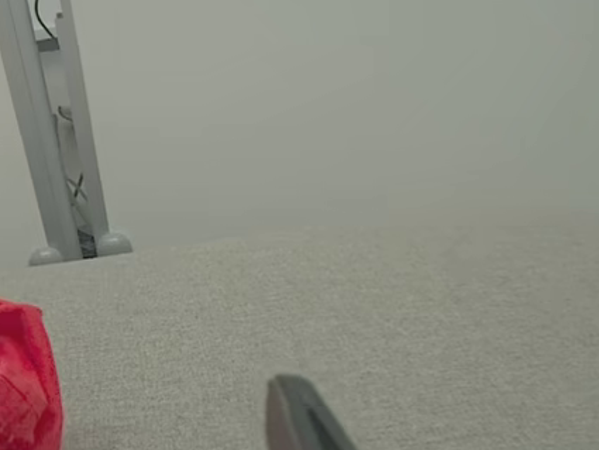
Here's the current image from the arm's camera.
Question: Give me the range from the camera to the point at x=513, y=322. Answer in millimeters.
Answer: 371 millimeters

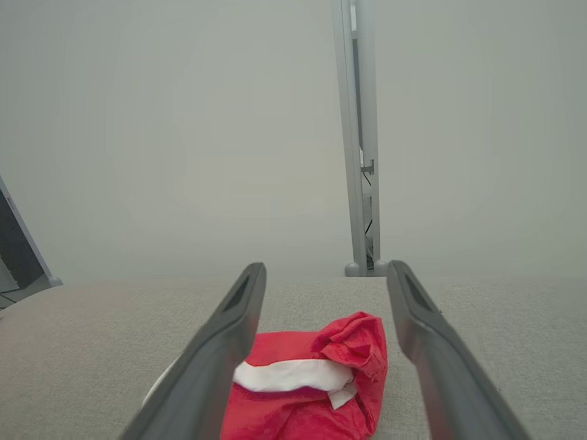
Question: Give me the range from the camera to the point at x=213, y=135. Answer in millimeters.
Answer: 738 millimeters

